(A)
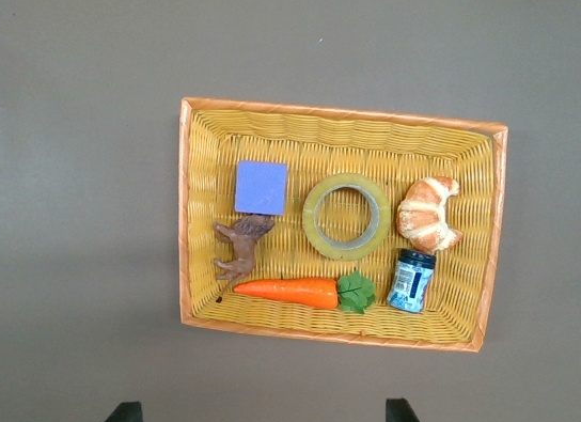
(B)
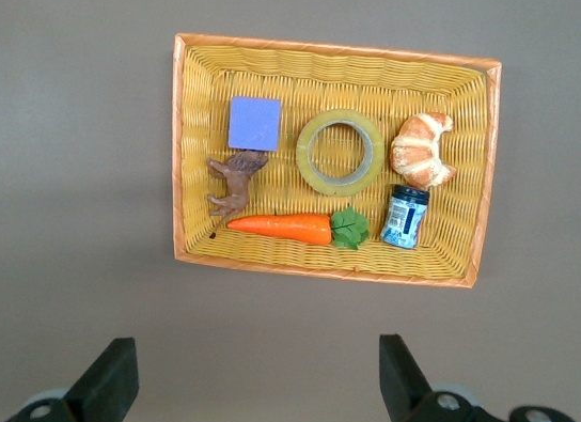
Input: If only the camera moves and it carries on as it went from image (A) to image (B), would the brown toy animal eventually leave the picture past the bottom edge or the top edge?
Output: The top edge.
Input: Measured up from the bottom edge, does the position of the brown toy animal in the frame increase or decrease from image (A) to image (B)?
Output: Increase.
